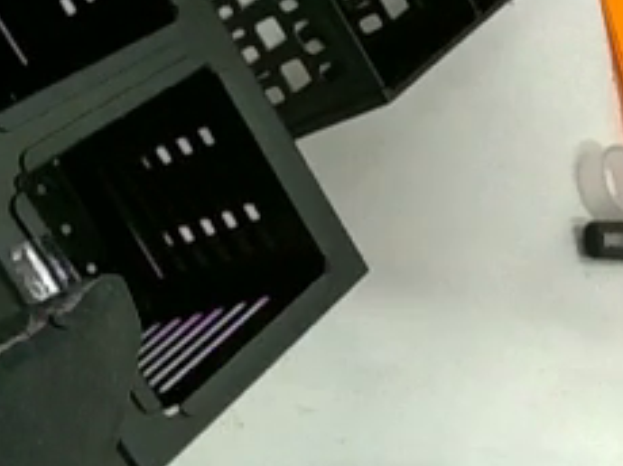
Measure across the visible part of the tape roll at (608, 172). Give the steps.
True size ≈ 4.8 cm
Edges: (610, 147), (610, 218)
Size in pixels = 218 − 147 = 71 px
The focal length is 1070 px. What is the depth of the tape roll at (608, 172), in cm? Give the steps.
Depth = focal length × true size ÷ size in pixels = 1070 × 4.8 ÷ 71 = 72.3 cm
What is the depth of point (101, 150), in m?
0.38
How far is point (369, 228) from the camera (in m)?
0.54
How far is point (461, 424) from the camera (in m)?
0.56
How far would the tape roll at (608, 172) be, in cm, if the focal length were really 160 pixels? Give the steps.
Depth = focal length × true size ÷ size in pixels = 160 × 4.8 ÷ 71 = 10.8 cm
